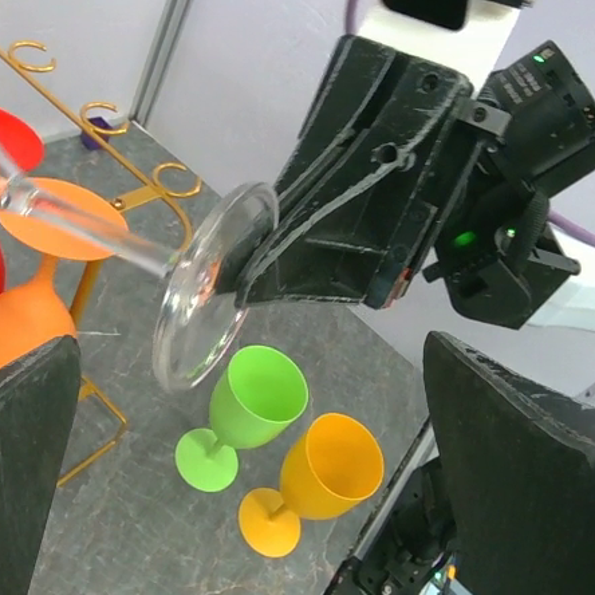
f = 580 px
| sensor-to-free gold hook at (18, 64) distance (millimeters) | 432 |
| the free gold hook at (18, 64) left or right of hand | left |
